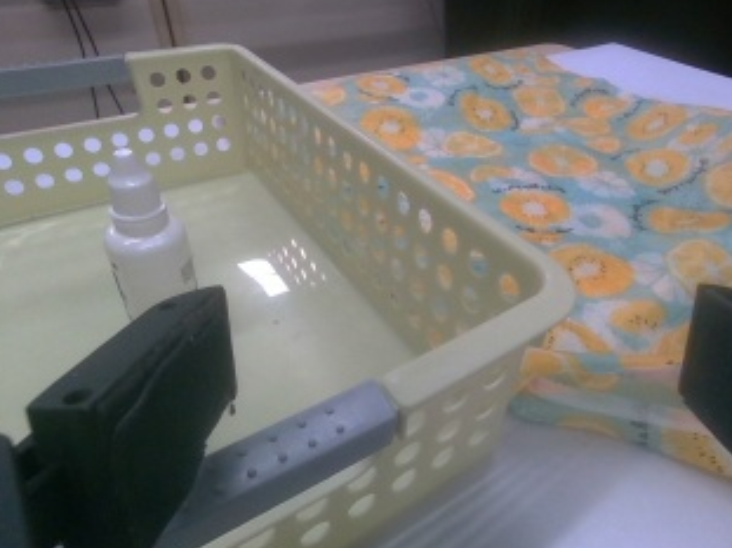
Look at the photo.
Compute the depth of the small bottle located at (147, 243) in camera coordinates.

8.1 inches

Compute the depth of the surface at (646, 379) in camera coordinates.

7.1 inches

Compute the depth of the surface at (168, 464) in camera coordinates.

2.8 inches

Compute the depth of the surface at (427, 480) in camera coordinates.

6.6 inches

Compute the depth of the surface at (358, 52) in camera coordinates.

66.6 inches

